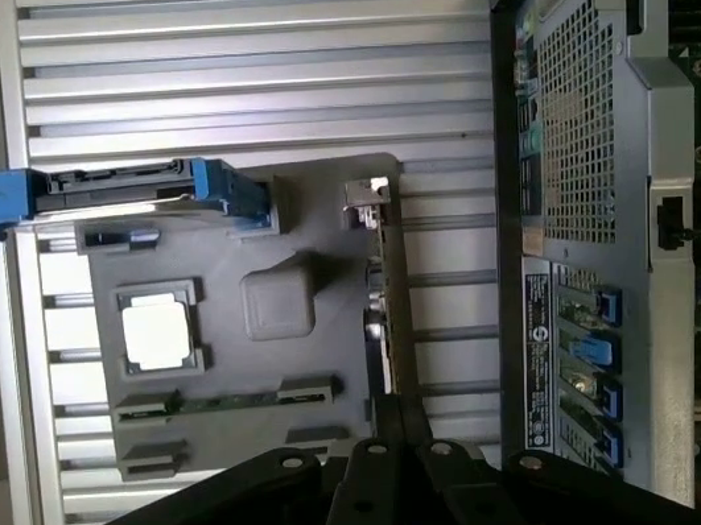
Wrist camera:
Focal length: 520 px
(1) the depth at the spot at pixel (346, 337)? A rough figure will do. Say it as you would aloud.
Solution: Three hundred sixty-one millimetres.
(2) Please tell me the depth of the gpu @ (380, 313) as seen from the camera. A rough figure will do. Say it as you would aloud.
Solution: Two hundred eighty-six millimetres.
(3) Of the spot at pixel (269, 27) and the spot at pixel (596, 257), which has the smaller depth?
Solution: The spot at pixel (596, 257).
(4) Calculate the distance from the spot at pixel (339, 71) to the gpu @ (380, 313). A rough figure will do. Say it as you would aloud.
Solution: One hundred seventy-four millimetres.
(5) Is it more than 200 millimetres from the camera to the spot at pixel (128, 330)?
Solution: Yes.
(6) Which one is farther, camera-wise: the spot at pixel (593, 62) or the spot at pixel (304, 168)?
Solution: The spot at pixel (304, 168).
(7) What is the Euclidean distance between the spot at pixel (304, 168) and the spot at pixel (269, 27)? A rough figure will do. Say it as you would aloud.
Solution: Ninety-nine millimetres.
